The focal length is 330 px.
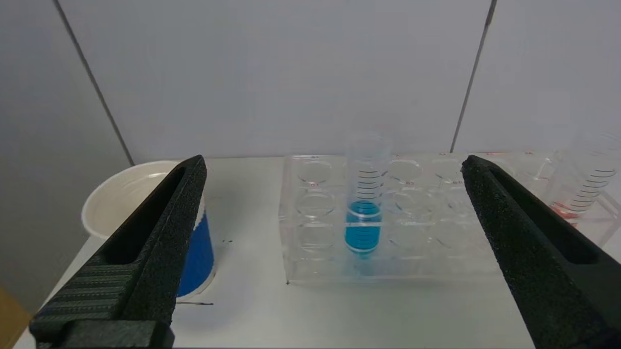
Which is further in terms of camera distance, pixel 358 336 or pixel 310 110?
pixel 310 110

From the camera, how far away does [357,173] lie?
0.218 metres

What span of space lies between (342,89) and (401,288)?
0.208 m

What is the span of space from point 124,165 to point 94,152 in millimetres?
41

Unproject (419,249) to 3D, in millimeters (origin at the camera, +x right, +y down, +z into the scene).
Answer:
(92, 63, 275)

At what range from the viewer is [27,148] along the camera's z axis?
43.2 centimetres

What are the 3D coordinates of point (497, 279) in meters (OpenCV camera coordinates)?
(0.160, 0.090, 0.278)

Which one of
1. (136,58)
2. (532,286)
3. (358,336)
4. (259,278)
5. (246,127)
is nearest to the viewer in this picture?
(532,286)

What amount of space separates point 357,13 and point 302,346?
0.289 meters

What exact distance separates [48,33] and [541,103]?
526mm

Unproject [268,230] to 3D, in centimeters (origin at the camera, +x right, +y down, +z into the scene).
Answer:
(-4.3, 5.7, 33.5)

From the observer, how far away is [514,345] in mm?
236

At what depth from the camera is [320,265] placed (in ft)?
0.933

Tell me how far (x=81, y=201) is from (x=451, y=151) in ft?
1.792

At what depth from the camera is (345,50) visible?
1.069 feet

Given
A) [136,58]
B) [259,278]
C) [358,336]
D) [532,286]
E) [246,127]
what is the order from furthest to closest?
[246,127]
[136,58]
[259,278]
[358,336]
[532,286]

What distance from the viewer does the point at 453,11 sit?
0.986 feet

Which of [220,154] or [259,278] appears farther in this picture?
[220,154]

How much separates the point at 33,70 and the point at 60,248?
14.86 inches

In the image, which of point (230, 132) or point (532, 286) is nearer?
point (532, 286)

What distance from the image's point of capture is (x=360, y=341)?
9.51 inches

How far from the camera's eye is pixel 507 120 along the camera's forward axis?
14.90 inches

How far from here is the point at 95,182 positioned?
0.471 m
